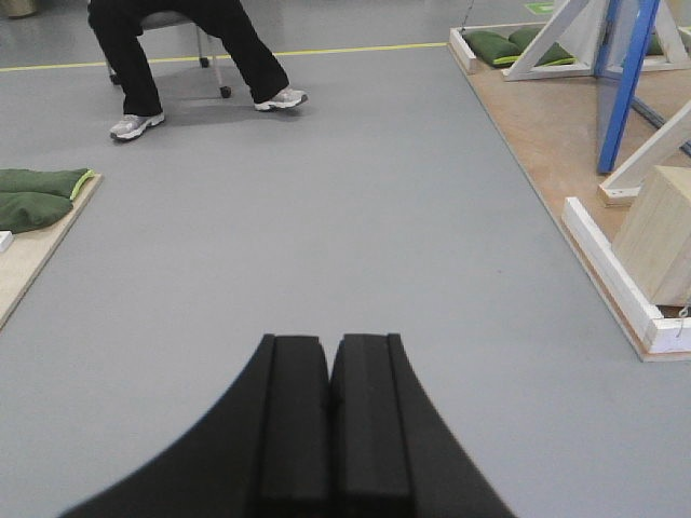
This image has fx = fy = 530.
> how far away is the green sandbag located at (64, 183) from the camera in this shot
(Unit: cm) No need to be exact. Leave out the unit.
193
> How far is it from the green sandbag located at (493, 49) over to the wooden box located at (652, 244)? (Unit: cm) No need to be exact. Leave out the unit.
183
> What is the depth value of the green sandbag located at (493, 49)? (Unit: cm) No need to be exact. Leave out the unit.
276
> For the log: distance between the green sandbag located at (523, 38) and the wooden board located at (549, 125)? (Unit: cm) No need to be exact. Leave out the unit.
94
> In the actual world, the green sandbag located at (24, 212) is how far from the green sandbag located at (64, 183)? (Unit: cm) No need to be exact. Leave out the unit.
21
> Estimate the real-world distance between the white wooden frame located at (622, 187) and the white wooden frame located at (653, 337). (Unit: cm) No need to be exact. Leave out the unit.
66
